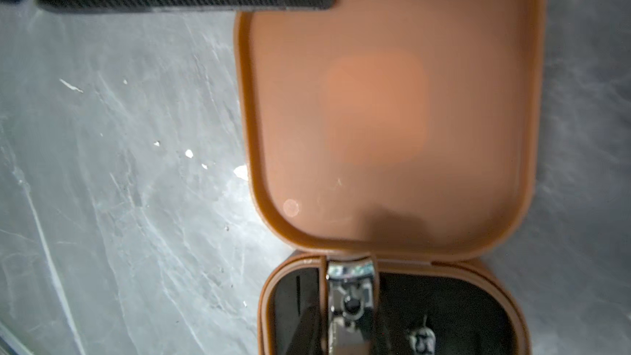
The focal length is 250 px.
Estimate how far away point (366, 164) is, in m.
0.100
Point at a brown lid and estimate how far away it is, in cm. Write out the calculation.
Pixel: (391, 86)
Edge pixels: (242, 106), (539, 106)
Apparent size = 539 - 242 = 297 px
Actual size ≈ 12.2 cm
Distance from the camera = focal length × actual size / apparent size = 250 × 12.2 / 297 = 10.3 cm
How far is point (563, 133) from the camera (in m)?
0.097
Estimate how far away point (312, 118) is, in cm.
10.3
